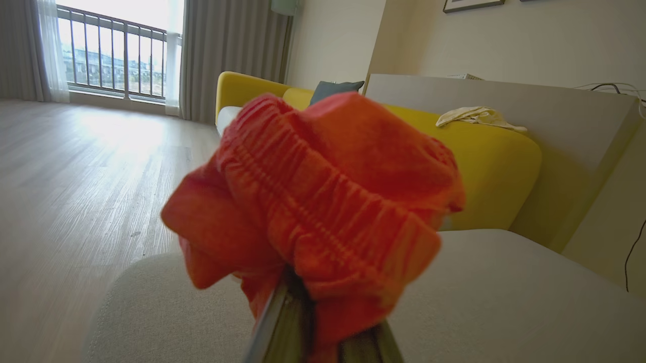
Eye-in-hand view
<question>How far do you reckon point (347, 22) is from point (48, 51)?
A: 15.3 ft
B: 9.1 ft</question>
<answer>B</answer>
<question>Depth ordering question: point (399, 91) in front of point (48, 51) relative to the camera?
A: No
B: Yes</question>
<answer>B</answer>
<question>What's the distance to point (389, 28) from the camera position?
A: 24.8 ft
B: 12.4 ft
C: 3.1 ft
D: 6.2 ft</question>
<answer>D</answer>
